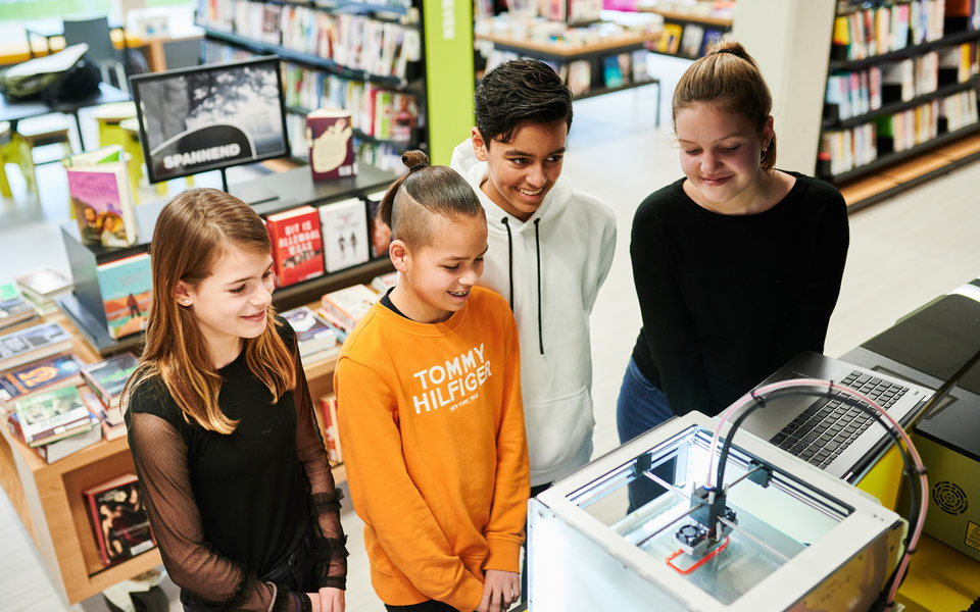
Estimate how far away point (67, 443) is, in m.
2.359
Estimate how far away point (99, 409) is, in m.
2.451
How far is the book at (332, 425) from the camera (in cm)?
303.5
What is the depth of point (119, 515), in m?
2.564
